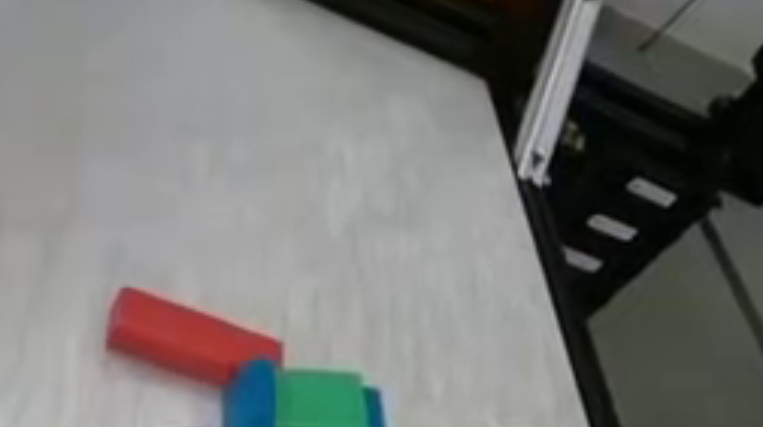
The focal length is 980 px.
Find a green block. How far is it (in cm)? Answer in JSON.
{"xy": [319, 395], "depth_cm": 39.2}
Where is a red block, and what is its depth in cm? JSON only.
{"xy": [161, 331], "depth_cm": 40.1}
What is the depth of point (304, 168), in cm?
55.6
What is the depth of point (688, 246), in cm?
250.8
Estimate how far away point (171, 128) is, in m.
0.522
